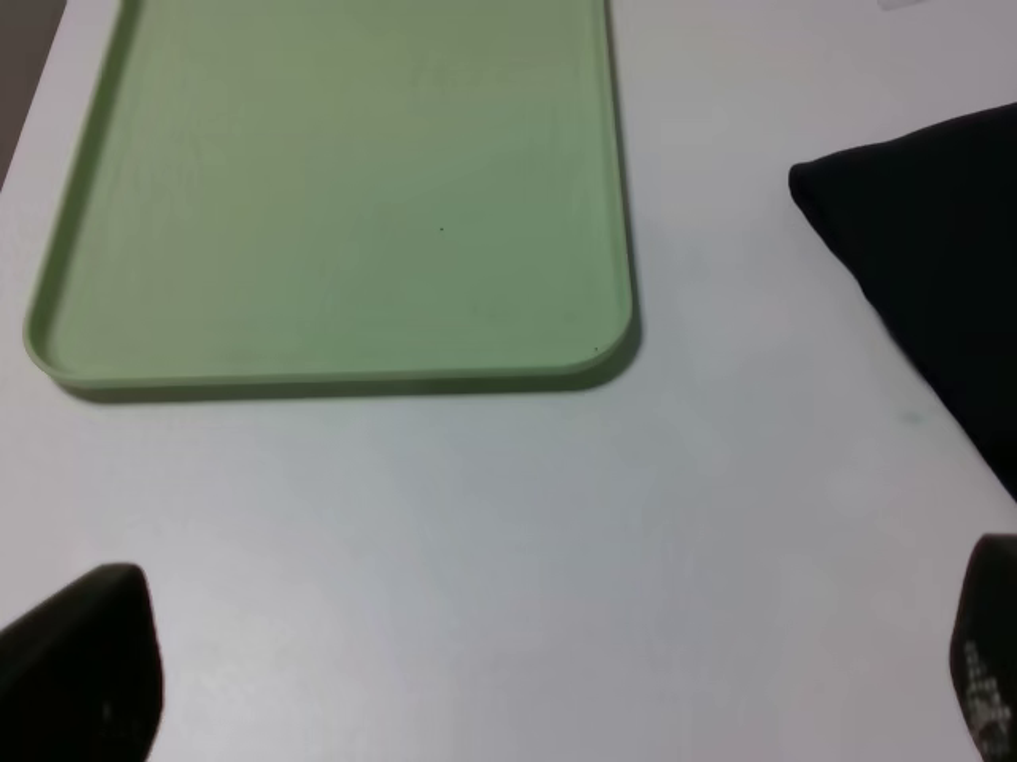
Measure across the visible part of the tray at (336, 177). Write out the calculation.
Real size ≈ 26.8 cm
Opposite edges: (62, 200), (625, 200)
Size in the image = 625 − 62 = 563 px
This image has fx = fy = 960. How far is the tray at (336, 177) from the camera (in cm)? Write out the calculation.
Depth = focal length × real size ÷ size in the image = 960 × 26.8 ÷ 563 = 45.7 cm
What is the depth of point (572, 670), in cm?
34.8
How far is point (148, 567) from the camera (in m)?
0.37
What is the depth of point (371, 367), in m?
0.41
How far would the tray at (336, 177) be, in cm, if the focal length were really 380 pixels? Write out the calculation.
Depth = focal length × real size ÷ size in the image = 380 × 26.8 ÷ 563 = 18.1 cm
